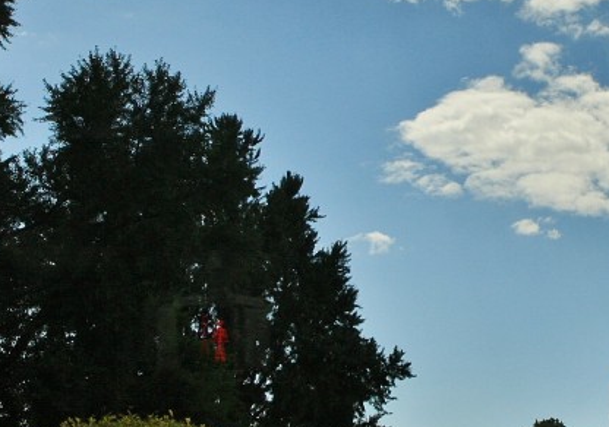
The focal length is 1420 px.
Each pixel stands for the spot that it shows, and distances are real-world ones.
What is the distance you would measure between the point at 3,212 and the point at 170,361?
5.31 m

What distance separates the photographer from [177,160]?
34.8m

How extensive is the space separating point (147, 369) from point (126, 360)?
74.9 inches

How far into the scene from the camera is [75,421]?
74.3ft

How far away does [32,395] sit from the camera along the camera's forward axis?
31774 millimetres

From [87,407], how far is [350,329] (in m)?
28.7

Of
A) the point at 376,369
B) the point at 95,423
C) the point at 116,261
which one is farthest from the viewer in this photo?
the point at 376,369

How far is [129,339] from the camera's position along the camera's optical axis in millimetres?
32949

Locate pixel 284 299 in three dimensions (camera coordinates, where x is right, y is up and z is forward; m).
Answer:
(-0.80, -3.60, 60.44)

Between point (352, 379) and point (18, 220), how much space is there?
86.4 ft

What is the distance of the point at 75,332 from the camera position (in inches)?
1302

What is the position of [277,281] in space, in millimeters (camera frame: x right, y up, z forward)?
(-1063, -2750, 58113)

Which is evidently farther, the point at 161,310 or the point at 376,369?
the point at 376,369

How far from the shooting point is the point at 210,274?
40.5 metres

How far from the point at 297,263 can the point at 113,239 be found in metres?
28.7

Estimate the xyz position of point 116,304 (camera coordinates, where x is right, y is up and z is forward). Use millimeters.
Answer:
(-4138, -2024, 32382)

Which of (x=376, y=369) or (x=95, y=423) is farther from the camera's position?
(x=376, y=369)

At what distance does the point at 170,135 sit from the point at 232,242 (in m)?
4.77

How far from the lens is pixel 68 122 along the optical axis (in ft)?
114

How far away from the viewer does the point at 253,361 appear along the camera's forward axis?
5348 cm

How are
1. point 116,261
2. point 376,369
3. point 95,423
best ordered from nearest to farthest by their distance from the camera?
1. point 95,423
2. point 116,261
3. point 376,369

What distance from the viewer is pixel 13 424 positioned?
32.8 metres
